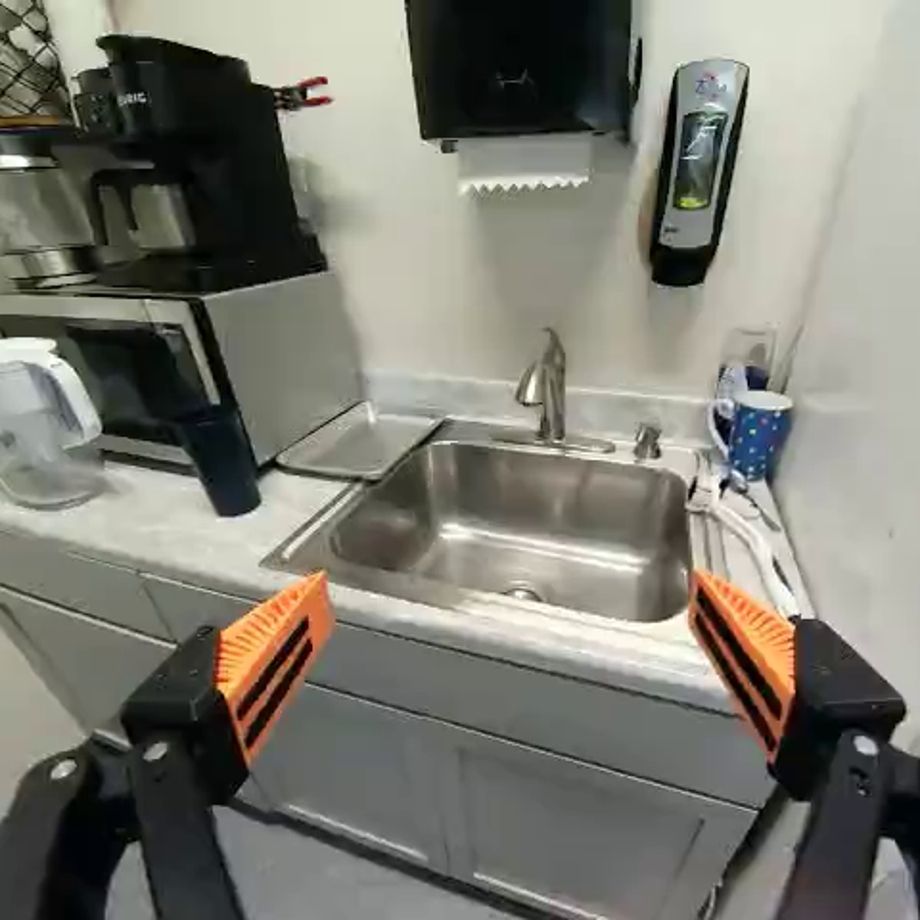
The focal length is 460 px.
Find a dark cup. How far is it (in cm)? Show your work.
Position in the image: (217, 459)
Edge pixels: (201, 410), (246, 512)
Size in the image = sqrt((246 - 201)**2 + (512 - 410)**2) = 111 px
Real size ~ 17.3 cm
Distance = focal length * real size / size in the image = 460 * 17.3 / 111 = 71.7 cm
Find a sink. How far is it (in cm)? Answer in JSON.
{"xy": [518, 524], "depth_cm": 95.8}
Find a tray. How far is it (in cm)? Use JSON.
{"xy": [357, 441], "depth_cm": 93.8}
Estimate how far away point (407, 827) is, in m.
0.855
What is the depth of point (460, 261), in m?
0.913
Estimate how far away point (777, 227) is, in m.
0.738
